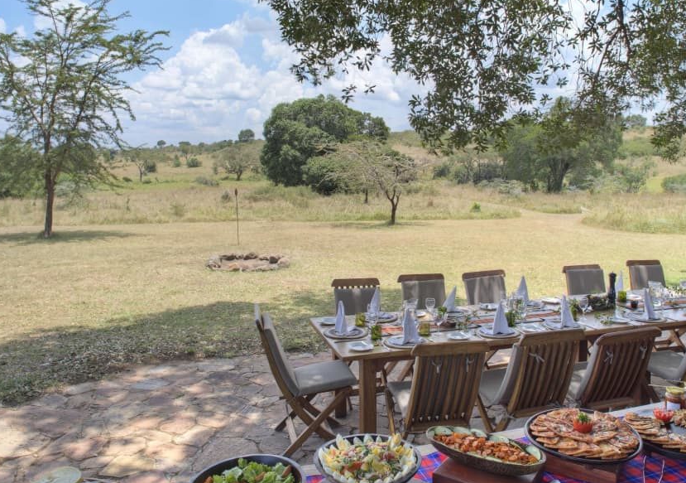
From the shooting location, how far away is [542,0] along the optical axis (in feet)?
22.3

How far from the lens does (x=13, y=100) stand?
18.6 m

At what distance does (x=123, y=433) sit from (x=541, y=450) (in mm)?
3906

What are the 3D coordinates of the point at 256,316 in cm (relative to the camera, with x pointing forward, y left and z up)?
(411, 63, -54)

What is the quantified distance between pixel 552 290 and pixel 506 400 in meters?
6.62

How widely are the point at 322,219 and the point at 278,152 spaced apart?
42.0 ft

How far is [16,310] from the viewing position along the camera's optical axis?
980 cm

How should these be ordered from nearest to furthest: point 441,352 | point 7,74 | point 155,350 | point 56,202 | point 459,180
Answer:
point 441,352
point 155,350
point 7,74
point 56,202
point 459,180

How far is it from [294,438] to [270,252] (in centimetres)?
1113

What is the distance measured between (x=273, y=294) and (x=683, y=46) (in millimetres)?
7839

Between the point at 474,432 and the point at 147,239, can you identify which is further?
the point at 147,239

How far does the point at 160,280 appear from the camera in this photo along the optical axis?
12131mm

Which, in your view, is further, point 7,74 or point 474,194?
point 474,194

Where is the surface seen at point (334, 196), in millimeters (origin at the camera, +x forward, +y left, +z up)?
(30293, 416, 2535)

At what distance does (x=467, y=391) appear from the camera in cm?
366

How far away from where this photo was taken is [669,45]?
622 cm

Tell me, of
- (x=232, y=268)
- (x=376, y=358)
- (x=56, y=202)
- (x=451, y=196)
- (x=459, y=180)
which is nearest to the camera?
(x=376, y=358)

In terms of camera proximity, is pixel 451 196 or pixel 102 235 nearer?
pixel 102 235

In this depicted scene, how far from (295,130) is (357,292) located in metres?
30.6

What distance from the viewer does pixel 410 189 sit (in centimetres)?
2667

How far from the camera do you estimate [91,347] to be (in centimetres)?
740

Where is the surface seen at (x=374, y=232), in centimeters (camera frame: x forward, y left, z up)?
(2009, -120, 36)

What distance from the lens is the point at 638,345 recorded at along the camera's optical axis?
151 inches
